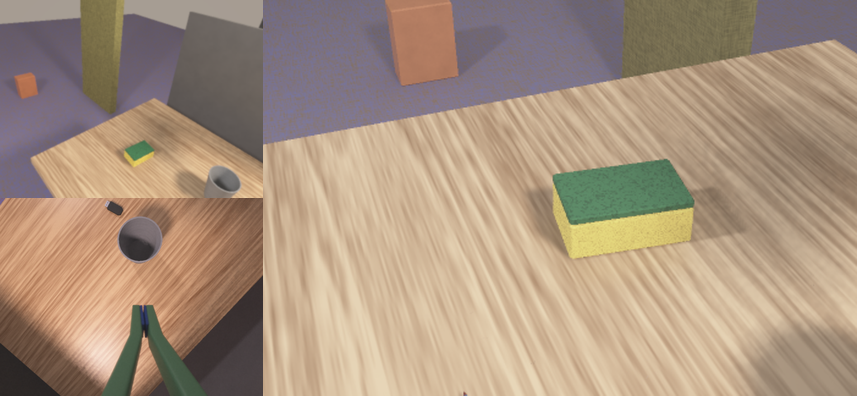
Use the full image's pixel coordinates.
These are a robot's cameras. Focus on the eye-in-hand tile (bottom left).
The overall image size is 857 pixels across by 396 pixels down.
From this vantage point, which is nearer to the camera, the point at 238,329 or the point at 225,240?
the point at 225,240

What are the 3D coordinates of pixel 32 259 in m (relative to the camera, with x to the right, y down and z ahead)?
(-0.267, -0.101, 0.395)

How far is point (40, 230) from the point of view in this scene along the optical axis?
389 millimetres

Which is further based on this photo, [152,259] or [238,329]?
[238,329]

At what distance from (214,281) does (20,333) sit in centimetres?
54.4

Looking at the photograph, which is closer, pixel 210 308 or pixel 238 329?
pixel 210 308

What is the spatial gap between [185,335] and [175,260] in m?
0.197

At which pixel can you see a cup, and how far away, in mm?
[139,239], 375 mm

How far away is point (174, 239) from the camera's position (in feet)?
1.234

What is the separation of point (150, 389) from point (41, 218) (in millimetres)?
548

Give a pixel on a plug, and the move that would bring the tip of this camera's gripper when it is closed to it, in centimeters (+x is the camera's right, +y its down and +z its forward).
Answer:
(114, 208), offset (-5.2, -23.5, 26.6)

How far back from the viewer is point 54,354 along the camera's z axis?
16.04 inches

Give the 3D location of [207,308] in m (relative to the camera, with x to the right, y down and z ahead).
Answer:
(0.200, 0.031, 0.382)

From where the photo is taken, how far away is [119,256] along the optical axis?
0.385m

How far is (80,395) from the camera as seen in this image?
411mm

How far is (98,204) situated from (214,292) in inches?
14.90

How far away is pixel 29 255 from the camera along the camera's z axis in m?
0.395

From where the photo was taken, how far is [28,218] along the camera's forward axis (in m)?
0.389

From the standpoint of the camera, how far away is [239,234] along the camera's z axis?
14.52 inches
